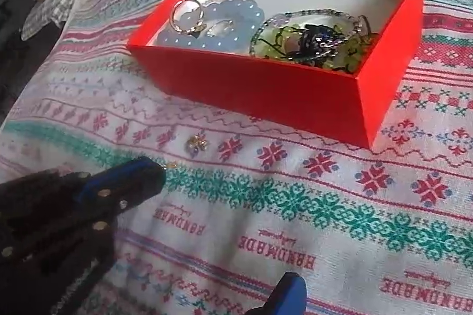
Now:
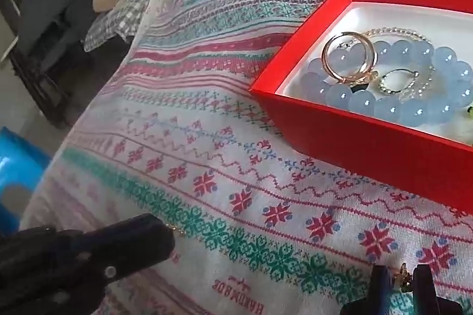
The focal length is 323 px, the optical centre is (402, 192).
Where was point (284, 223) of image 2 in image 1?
[144, 140]
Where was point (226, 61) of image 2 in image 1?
[127, 33]
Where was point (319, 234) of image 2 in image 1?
[163, 143]
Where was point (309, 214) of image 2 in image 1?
[161, 132]
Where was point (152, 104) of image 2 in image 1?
[72, 72]
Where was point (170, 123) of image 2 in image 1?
[83, 84]
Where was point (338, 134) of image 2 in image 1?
[172, 66]
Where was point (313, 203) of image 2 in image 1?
[164, 124]
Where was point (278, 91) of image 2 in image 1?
[146, 45]
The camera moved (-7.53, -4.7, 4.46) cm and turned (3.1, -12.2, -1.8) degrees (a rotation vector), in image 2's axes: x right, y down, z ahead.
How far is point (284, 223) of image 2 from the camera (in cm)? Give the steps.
In image 1: (144, 140)
Lens distortion: too large to triangulate
Depth by eye ≈ 15.9 cm
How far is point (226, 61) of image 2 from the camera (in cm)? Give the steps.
In image 1: (127, 33)
Lens distortion: too large to triangulate
Depth by eye ≈ 22.0 cm
